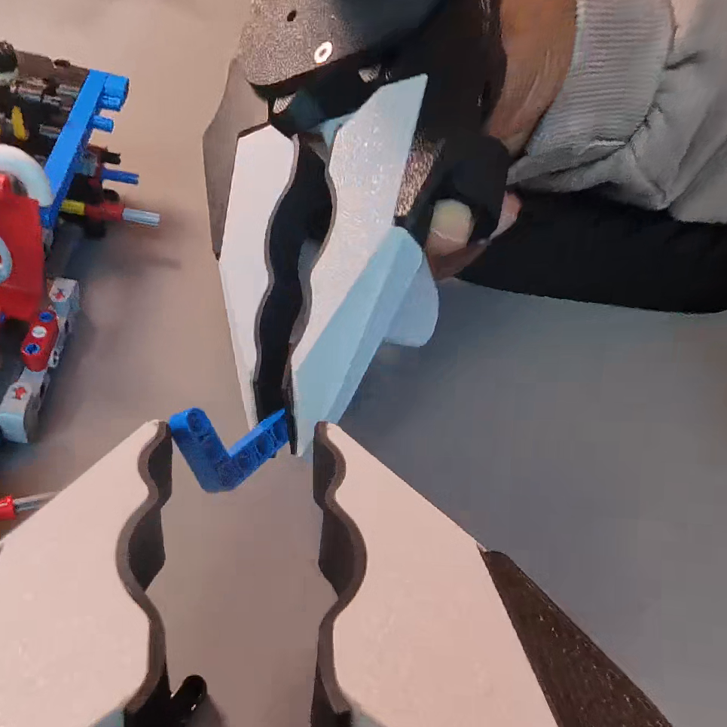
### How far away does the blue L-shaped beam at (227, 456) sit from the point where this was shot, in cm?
15.1

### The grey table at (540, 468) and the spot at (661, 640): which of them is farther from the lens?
grey table at (540, 468)

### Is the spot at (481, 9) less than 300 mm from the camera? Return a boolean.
True

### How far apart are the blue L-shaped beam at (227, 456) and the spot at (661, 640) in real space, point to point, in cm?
15.7

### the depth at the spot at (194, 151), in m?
0.337

